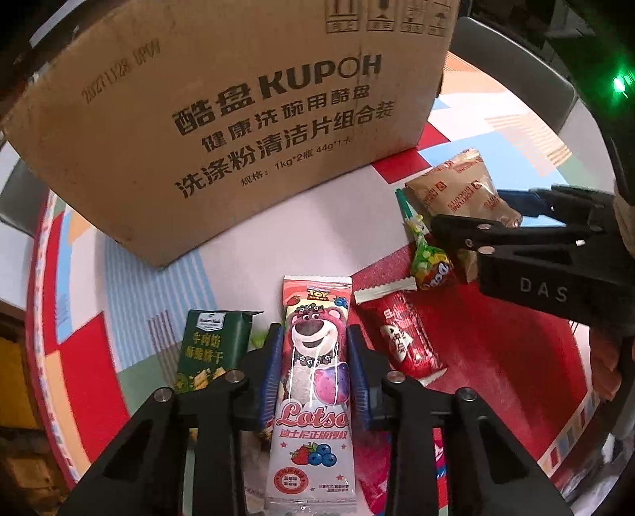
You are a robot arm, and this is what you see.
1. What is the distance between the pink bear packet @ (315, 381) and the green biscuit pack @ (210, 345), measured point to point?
2.2 inches
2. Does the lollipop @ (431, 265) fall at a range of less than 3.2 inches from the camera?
nope
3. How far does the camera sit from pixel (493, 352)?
4.8 inches
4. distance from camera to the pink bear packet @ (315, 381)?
3.9 inches
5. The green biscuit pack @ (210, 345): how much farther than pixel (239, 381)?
1.6 inches
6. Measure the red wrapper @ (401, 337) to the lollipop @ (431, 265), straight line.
1.7 inches
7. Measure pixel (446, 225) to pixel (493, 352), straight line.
3.5 inches
